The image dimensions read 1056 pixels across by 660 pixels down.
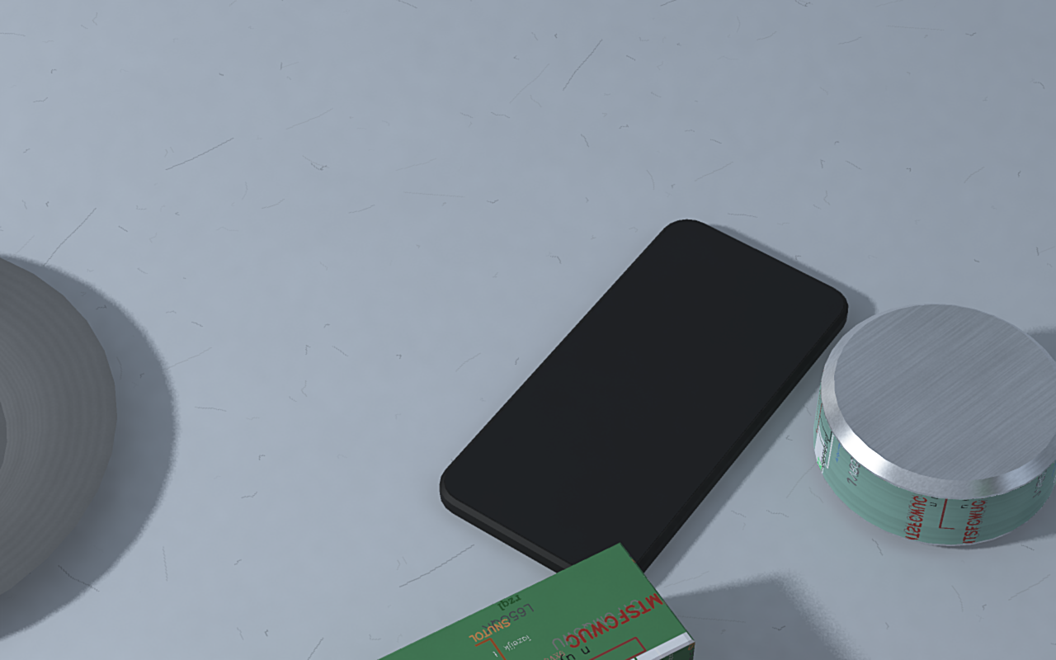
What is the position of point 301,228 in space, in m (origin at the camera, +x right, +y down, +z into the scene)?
(-0.085, -0.038, 0.934)

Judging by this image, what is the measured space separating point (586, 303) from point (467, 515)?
4.30 inches

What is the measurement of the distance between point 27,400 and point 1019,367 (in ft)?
1.123

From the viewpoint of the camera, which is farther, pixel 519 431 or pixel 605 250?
pixel 605 250

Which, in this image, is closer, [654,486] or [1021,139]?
[654,486]

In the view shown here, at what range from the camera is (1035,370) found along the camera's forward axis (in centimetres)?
84.7

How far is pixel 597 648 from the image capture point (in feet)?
2.523

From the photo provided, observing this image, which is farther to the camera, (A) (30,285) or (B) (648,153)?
(B) (648,153)

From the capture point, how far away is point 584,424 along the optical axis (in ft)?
2.834

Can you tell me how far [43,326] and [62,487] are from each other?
7.3cm

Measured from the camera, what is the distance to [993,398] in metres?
0.839

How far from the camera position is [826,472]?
85.1cm

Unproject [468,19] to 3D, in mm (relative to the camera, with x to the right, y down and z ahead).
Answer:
(-24, -126, 1011)

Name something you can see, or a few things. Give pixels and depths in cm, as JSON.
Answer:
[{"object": "can", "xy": [938, 424], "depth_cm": 83.1}]

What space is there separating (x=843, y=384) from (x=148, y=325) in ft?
0.827

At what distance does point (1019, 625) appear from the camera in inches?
32.33

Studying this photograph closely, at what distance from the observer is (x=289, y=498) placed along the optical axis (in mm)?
852

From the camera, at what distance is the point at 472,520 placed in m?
0.842
